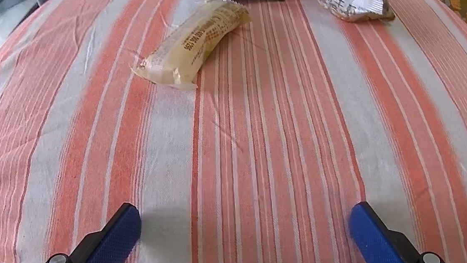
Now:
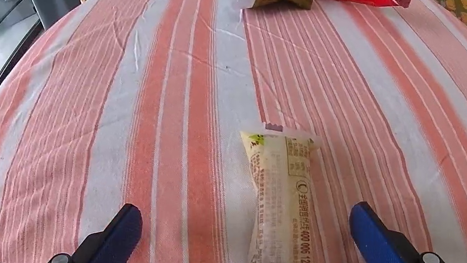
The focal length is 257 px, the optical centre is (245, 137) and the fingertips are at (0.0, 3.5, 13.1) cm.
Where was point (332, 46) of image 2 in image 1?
[300, 44]
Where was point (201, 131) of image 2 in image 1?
[129, 146]
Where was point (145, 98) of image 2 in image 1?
[85, 104]
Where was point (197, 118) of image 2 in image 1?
[128, 130]
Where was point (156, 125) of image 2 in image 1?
[89, 136]
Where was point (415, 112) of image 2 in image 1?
[391, 130]
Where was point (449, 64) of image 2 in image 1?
[445, 72]
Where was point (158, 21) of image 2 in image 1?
[118, 15]
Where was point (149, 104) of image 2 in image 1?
[87, 111]
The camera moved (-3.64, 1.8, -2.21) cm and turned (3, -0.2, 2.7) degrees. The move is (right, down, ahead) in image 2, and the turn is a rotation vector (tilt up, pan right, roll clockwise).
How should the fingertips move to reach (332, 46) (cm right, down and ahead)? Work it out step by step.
Match in image 1: (300, 44)
Lens distortion: too large to triangulate
Depth ≈ 20.0 cm
Right of the camera ≈ 7.4 cm
Down from the camera ≈ -7.7 cm
From the fingertips = (right, down, depth) − fingertips = (7.4, -7.7, 20.0) − (0.0, 3.5, 13.1) = (7.4, -11.2, 6.9) cm
Would the fingertips close on that exact spot? no
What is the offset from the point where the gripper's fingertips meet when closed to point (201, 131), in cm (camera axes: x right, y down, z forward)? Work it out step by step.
Match in image 1: (129, 146)
Lens distortion: too large to triangulate
Depth ≈ 15.2 cm
Right of the camera = (x − centre x) × depth ÷ focal length = (201 − 245) × 15.2 ÷ 257 = -2.6 cm
Down from the camera = (y − centre y) × depth ÷ focal length = (131 − 137) × 15.2 ÷ 257 = -0.4 cm
From the fingertips = (right, down, depth) − fingertips = (-2.6, -0.4, 15.2) − (0.0, 3.5, 13.1) = (-2.6, -3.9, 2.1) cm
Would the fingertips close on that exact spot? no
